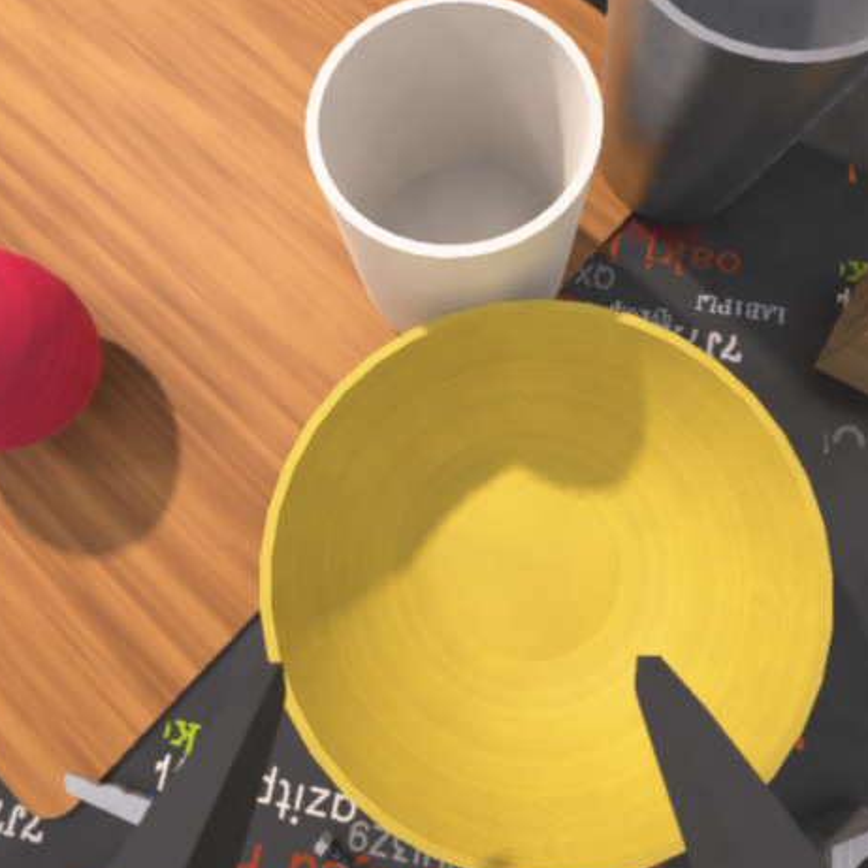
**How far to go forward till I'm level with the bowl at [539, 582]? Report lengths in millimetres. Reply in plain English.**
Looking down the gripper's axis, the fingertips are behind the bowl at [539, 582] by 95 mm.

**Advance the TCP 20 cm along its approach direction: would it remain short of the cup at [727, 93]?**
No.

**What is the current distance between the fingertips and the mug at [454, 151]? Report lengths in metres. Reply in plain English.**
The separation between the fingertips and the mug at [454, 151] measures 0.193 m.

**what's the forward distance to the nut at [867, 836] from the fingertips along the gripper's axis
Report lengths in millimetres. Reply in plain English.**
Only counting the approach direction, the nut at [867, 836] is forward of the fingertip plane by 46 mm.

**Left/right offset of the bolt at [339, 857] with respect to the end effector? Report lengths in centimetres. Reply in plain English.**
The lateral offset of the bolt at [339, 857] from the gripper fingertips is 3.8 cm to the left.

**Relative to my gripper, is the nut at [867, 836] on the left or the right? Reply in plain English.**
Measured against the claw, the nut at [867, 836] lies right.

